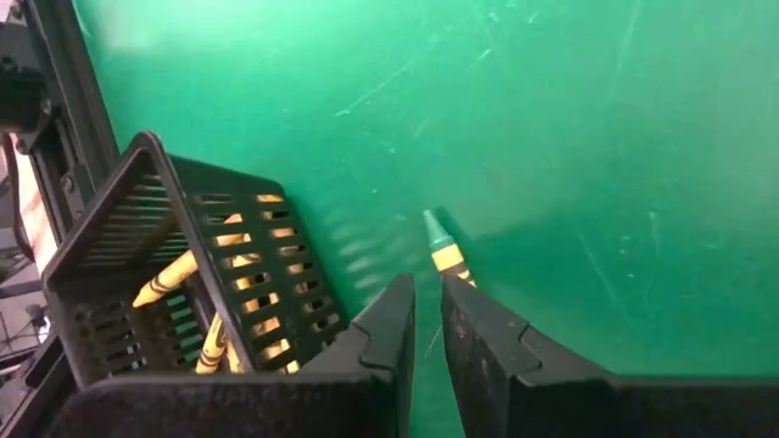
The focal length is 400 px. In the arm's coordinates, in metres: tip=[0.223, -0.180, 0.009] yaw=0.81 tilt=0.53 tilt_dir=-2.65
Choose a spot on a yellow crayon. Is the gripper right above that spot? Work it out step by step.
Yellow crayon: at (444, 253)
Where the gripper would land: (453, 273)
Gap right in the picture ≈ -0.001 m
Gap up in the picture ≈ 0.008 m
Picture right, in the arm's axes = (cos(yaw), sin(yaw)) = (cos(0.81), sin(0.81)) = (0.689, 0.724)
Picture up, in the arm's axes = (-sin(yaw), cos(yaw)) = (-0.724, 0.689)
Move = gap right * picture right + gap up * picture up = -0.001 * (0.689, 0.724) + 0.008 * (-0.724, 0.689) = (-0.006, 0.005) m
Goal = tip + move = (0.223, -0.180) + (-0.006, 0.005) = (0.217, -0.175) m
Distance to move = sqrt((-0.006)^2 + 0.005^2) = 0.008 m
Lined up (within 0.02 m)? 0.008 < 0.02, so yes
